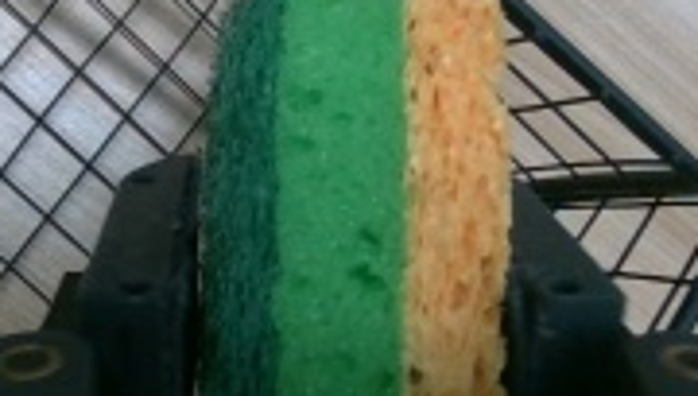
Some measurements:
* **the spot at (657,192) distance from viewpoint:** 5.2 inches
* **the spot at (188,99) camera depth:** 6.8 inches
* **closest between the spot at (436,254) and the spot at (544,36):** the spot at (436,254)
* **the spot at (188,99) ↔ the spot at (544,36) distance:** 3.3 inches
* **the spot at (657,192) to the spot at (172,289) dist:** 3.3 inches
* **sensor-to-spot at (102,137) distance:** 6.5 inches
